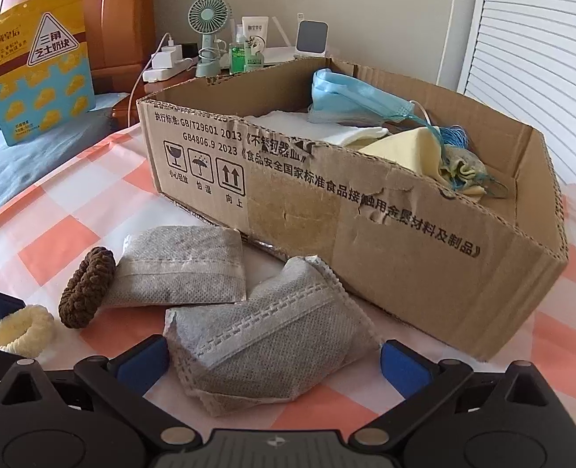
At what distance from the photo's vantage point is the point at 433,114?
0.32m

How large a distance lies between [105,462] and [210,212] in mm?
180

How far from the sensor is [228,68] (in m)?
0.77

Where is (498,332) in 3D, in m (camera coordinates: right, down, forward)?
(0.096, 0.042, 0.122)

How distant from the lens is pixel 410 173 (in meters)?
0.12

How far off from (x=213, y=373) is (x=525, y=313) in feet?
0.45

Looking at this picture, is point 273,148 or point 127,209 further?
point 127,209

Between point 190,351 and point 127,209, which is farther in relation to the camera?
point 127,209

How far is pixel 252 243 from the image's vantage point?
0.656 feet

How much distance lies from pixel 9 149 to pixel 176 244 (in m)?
0.68

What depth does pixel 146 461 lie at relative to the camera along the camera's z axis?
0.137 feet

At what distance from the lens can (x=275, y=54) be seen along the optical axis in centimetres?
75.8

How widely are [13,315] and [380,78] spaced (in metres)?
0.39

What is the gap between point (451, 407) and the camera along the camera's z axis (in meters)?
0.07

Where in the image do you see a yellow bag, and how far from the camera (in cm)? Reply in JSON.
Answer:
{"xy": [37, 64], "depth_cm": 46.6}

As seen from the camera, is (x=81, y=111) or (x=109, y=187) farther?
(x=81, y=111)

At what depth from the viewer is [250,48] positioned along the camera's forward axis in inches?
24.14

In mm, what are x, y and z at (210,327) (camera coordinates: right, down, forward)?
(-33, 40, 135)
